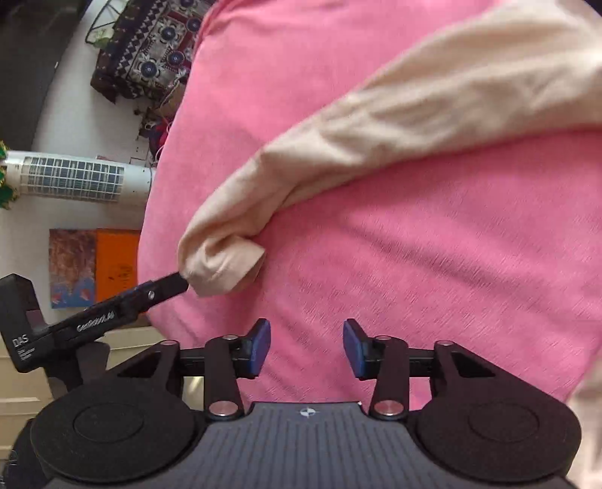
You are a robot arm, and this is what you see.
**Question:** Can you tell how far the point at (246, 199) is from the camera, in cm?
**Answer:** 20.2

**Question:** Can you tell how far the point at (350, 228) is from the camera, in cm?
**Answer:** 20.2

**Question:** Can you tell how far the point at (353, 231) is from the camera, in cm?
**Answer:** 20.0

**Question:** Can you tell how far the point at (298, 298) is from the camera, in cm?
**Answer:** 22.6

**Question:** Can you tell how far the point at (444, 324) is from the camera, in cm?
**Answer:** 16.2

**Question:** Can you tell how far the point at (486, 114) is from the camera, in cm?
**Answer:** 13.0

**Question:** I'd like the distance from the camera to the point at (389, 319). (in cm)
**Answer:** 18.3

